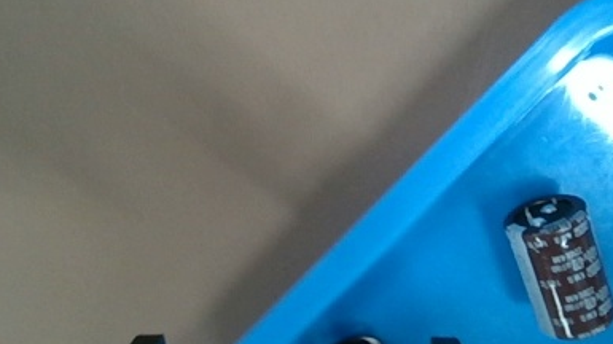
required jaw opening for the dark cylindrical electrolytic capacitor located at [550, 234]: 3 centimeters
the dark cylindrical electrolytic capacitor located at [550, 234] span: 5 centimeters
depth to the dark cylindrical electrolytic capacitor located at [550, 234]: 21 centimeters
